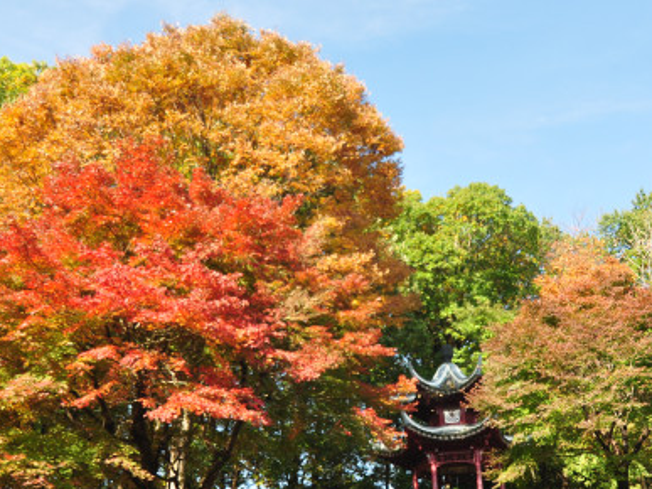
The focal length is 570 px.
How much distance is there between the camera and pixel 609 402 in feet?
38.5

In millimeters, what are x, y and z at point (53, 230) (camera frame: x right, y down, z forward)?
(-3969, -191, 8725)

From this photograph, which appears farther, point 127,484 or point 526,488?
point 526,488

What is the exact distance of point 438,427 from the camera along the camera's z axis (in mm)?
18233

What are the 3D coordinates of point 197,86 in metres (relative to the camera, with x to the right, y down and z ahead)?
(-2.84, -3.51, 13.36)

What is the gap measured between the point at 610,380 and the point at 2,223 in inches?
490

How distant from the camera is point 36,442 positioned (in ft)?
25.5

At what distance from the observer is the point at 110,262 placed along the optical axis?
8285mm

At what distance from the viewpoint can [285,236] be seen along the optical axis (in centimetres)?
950

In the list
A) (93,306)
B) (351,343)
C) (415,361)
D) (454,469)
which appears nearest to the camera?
(93,306)

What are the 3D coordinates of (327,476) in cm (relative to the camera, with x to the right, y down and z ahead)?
(8, 815, 1977)

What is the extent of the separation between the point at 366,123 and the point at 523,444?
8959 millimetres

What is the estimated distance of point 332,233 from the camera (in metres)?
12.9

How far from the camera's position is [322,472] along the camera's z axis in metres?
19.4

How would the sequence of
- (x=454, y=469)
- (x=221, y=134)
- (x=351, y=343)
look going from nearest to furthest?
(x=351, y=343) → (x=221, y=134) → (x=454, y=469)

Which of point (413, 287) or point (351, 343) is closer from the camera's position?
point (351, 343)

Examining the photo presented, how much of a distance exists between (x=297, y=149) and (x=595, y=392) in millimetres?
8288

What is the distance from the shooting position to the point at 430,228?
25643 mm

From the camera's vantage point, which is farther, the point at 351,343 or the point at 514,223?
the point at 514,223

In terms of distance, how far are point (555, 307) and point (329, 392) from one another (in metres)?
7.62

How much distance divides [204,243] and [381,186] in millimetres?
7519

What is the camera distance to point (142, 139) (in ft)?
41.8

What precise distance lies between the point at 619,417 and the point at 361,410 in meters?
6.22
